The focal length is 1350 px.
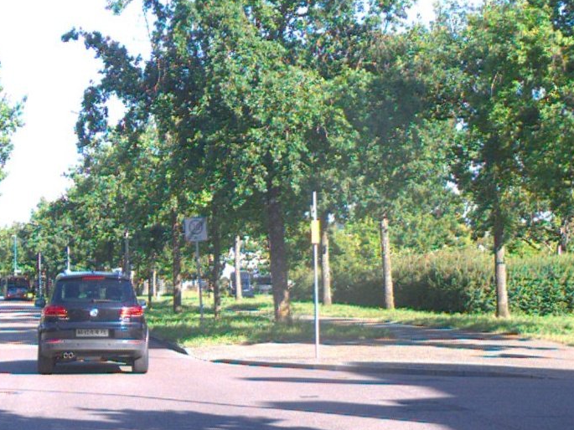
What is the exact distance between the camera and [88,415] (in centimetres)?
1431

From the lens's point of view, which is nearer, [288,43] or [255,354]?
[255,354]

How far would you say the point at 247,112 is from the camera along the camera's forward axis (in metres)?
34.8

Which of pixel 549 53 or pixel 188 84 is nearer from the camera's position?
pixel 549 53

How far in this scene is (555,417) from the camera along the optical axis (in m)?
14.1

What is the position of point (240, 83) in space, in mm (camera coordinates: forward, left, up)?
(31074, 1080, 2870)

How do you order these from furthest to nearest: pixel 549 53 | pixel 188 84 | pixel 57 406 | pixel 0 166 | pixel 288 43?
1. pixel 0 166
2. pixel 188 84
3. pixel 288 43
4. pixel 549 53
5. pixel 57 406

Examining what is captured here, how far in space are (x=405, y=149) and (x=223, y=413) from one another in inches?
954

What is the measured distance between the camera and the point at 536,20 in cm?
2655

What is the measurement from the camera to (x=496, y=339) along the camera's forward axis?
29.3 metres

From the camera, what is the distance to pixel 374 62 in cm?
3466

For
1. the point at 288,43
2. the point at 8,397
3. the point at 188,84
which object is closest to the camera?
the point at 8,397

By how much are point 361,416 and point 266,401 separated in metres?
1.97

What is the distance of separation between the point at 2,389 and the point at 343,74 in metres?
15.4

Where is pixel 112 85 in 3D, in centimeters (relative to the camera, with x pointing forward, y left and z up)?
(3517, 455, 323)

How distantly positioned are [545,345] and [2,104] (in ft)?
89.2

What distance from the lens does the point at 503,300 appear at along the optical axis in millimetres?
40267

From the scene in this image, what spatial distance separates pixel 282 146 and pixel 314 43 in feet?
15.5

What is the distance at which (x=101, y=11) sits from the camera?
3209 cm

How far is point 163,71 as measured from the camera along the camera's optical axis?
34.4m

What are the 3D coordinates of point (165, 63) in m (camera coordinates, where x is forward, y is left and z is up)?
(35.29, 3.17, 3.76)

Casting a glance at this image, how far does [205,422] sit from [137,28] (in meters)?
20.2

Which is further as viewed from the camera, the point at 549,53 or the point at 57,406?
the point at 549,53
